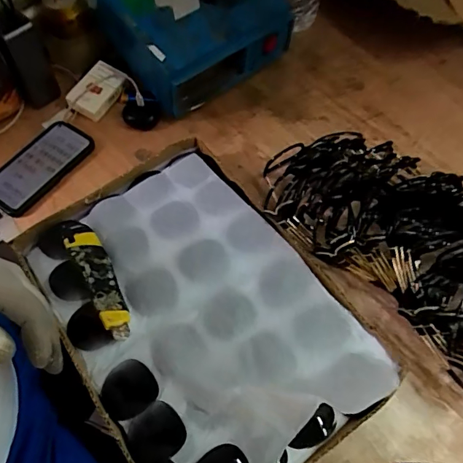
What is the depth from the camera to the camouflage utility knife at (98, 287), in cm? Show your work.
Opposite edges: (73, 223), (128, 336)
Physical size across the line of sight ≈ 14.4 cm
Size in the image = √((128 − 73)² + (336 − 223)²) = 126 px
Focal length ≈ 440 px
Distance = focal length × physical size ÷ size in the image = 440 × 14.4 ÷ 126 = 50.3 cm
